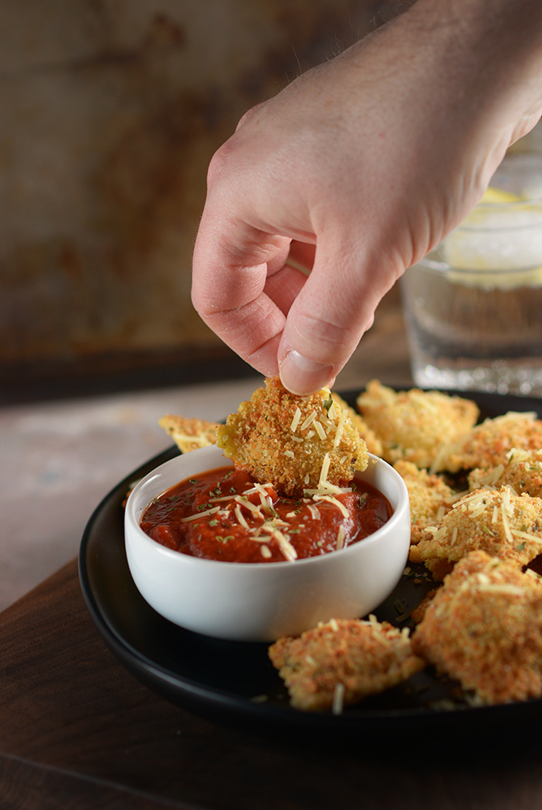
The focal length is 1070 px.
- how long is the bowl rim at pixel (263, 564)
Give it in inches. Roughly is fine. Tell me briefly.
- That's around 4 in.
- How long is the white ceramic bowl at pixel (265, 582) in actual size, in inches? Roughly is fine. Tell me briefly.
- Probably 3 in.
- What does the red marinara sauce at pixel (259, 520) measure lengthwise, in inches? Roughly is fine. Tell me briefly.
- Estimated 3 in.
